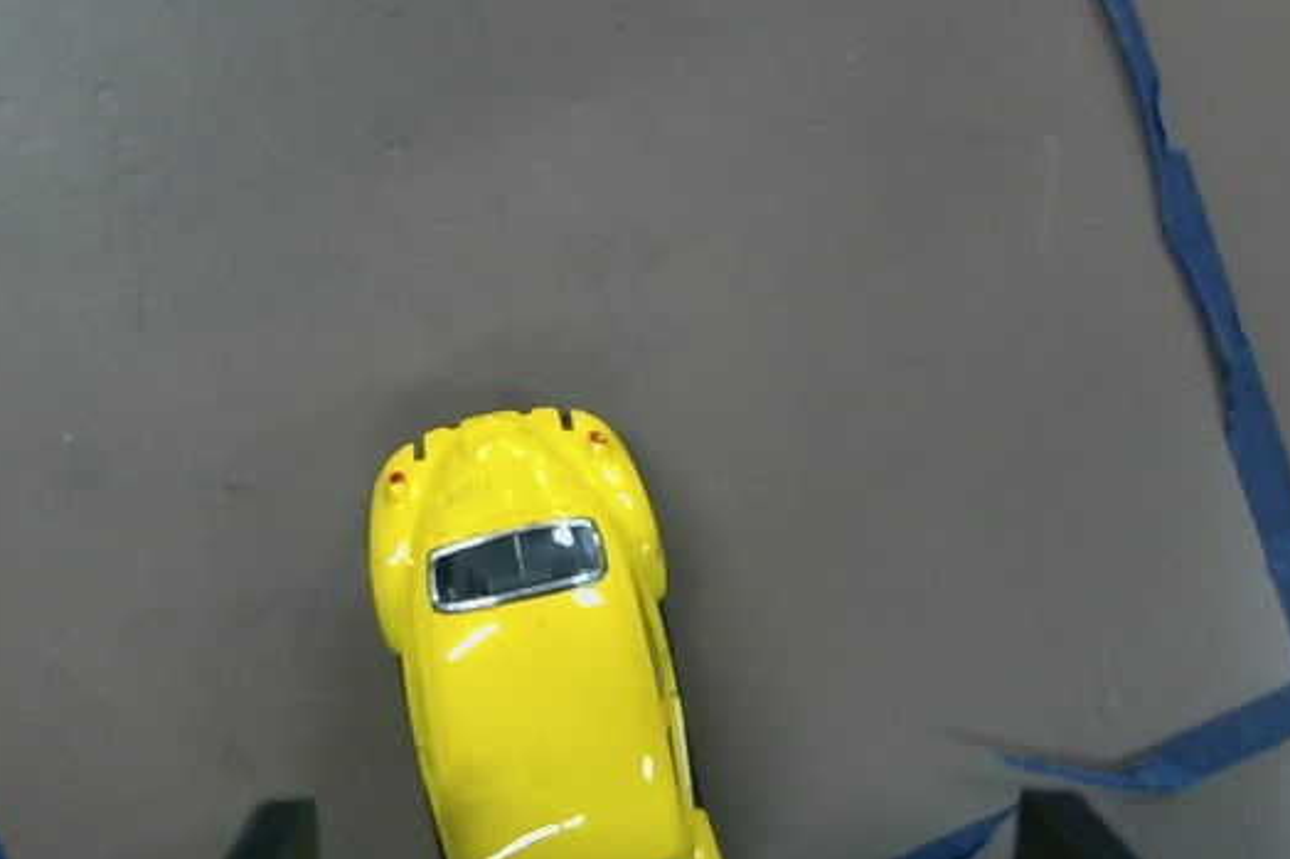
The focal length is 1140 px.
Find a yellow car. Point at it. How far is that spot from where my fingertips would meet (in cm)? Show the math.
Where the fingertips would meet: pixel (663, 831), depth ≈ 16.0 cm
Yellow car: pixel (513, 532), depth ≈ 17.3 cm
Ahead = object depth - fingertip depth = 17.3 - 16.0 = 1.3 cm
Right of the fingertips ≈ -2.2 cm
Down from the fingertips ≈ -4.0 cm
Straight-line distance = √(ahead² + right² + down²) = √(1.3² + (-2.2)² + (-4.0)²) = 4.7 cm
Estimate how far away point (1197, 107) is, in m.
0.203
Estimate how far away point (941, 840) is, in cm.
20.9
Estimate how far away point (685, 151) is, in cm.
19.8
